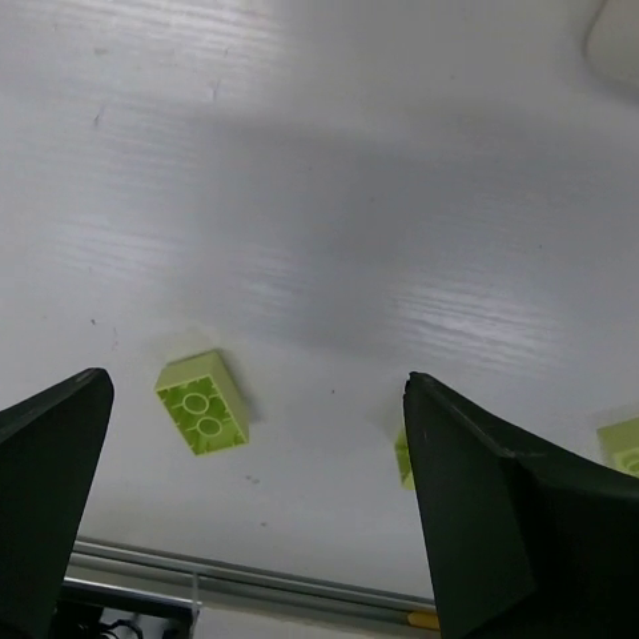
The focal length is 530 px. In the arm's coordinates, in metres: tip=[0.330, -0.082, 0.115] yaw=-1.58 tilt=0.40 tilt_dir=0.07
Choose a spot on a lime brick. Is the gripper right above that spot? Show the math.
Lime brick: pixel (197, 393)
Where the gripper would land: (267, 256)
Gap right in the image ≈ -0.033 m
Gap up in the image ≈ -0.066 m
Image right, in the arm's axes = (cos(yaw), sin(yaw)) = (cos(-1.58), sin(-1.58)) = (-0.009, -1.000)
Image up, in the arm's axes = (-sin(yaw), cos(yaw)) = (1.000, -0.009)
Move = gap right · image right + gap up · image up = -0.033 · (-0.009, -1.000) + (-0.066) · (1.000, -0.009) = (-0.066, 0.034) m
New position = tip + move = (0.330, -0.082) + (-0.066, 0.034) = (0.264, -0.048) m
Length of the move = √((-0.066)² + 0.034²) = 0.074 m
Lined up (within 0.02 m)? 0.074 ≥ 0.02, so no
